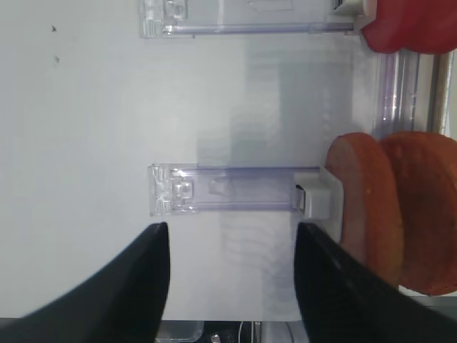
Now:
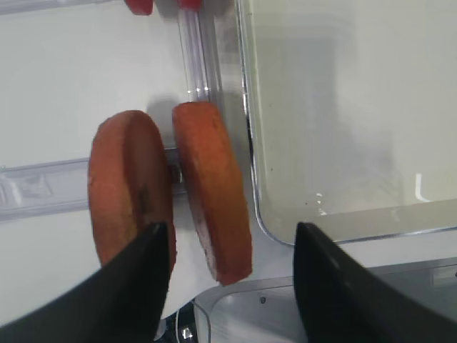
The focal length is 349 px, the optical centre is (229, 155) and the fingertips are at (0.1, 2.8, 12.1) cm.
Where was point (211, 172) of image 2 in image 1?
out of view
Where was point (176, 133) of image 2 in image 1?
[401, 157]
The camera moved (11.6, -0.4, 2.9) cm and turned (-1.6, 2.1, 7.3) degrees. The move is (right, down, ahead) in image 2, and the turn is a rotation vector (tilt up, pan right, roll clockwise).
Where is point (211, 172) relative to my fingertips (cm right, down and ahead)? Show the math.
Match in image 1: out of view, so can't triangulate
Depth ≈ 13.9 cm
Right of the camera = (x - centre x) × depth / focal length = (211 - 229) × 13.9 / 349 = -0.7 cm
Down from the camera = (y - centre y) × depth / focal length = (172 - 155) × 13.9 / 349 = 0.7 cm
Offset = (right, down, depth) - fingertips = (-0.7, 0.7, 13.9) - (0.1, 2.8, 12.1) = (-0.8, -2.1, 1.8) cm
Between the fingers? no
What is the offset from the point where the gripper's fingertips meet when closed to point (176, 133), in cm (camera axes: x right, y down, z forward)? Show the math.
Match in image 1: (401, 157)
Lens distortion: small
With the camera's turn undone = (401, 157) rotated by (1.6, -2.1, -7.3) degrees = (384, 127)
Disparity in x = 384 - 176 = 208 px
Pixels from centre = 384 - 229 = 155 px
Depth = (focal length × move right - pixels from centre × move ahead) / disparity = (349 × 11.6 - 155 × 2.9) / 208 = (4048.4 - 449.5) / 208 = 3598.9 / 208 = 17.3 cm
Right of the camera = (x - centre x) × depth / focal length = (176 - 229) × 17.3 / 349 = -2.6 cm
Down from the camera = (y - centre y) × depth / focal length = (133 - 155) × 17.3 / 349 = -1.1 cm
Offset = (right, down, depth) - fingertips = (-2.6, -1.1, 17.3) - (0.1, 2.8, 12.1) = (-2.7, -3.9, 5.2) cm
Between the fingers? no
